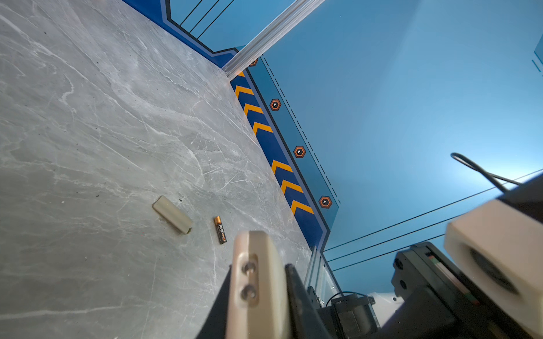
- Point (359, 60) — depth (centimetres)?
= 65.3
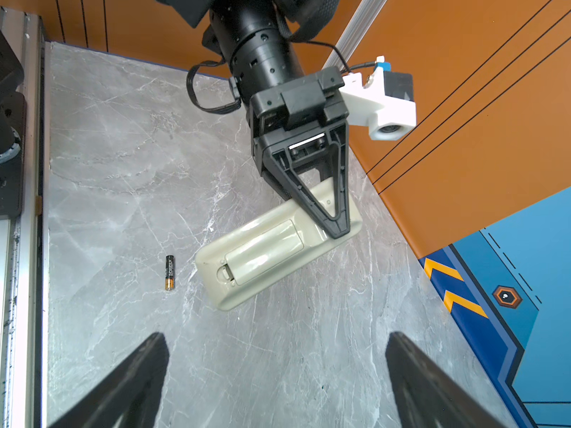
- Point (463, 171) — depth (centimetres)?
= 56.6
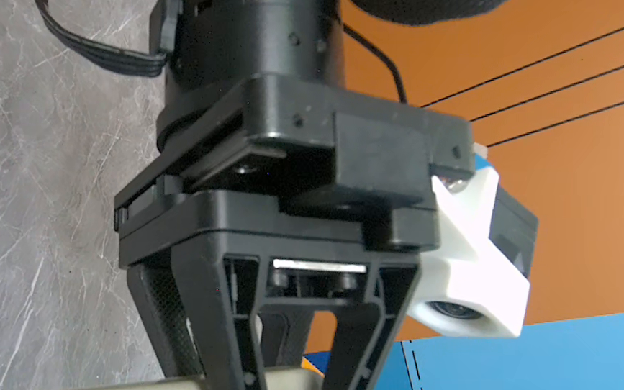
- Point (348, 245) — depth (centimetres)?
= 13.0
